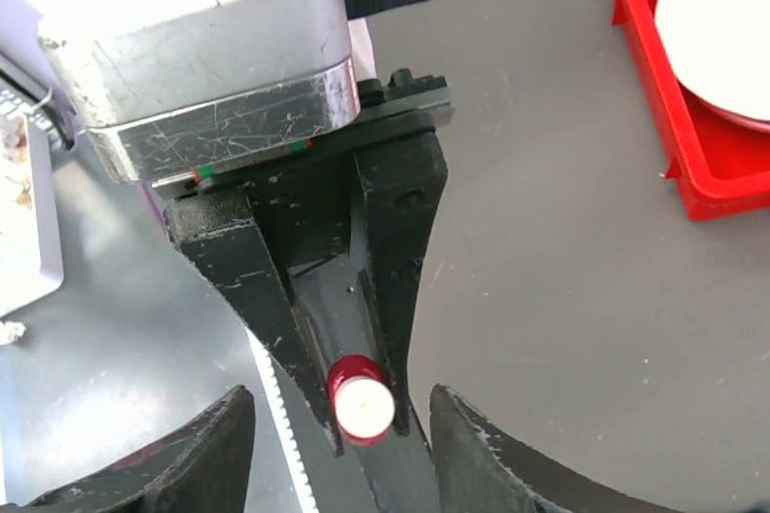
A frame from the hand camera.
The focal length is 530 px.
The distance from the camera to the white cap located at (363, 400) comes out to 16 centimeters.
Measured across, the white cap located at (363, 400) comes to 2 centimeters.
